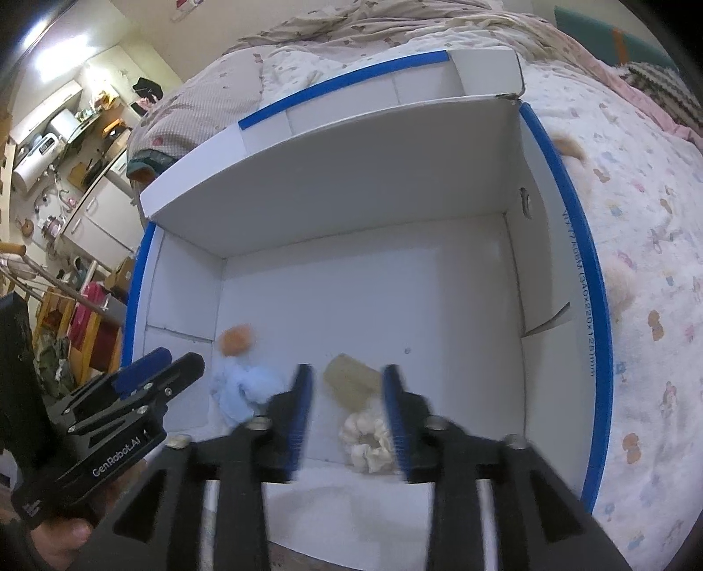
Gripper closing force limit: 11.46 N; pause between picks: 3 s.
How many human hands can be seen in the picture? One hand
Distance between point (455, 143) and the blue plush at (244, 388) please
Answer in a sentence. As the crow flies, point (455, 143) to the blue plush at (244, 388) is 24.0 cm.
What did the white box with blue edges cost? Can't tell from the photo
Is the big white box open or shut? The white box is open, with its inside in view.
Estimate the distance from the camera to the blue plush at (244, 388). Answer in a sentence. The range from the camera to the blue plush at (244, 388) is 20.4 cm.
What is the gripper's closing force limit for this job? 11.46 N
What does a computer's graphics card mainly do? It processes and renders the images shown on the screen.
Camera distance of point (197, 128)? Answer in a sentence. Point (197, 128) lies at roughly 42.0 cm from the camera.
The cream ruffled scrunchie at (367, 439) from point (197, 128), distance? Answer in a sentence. The distance separating the cream ruffled scrunchie at (367, 439) and point (197, 128) is roughly 63.3 cm.
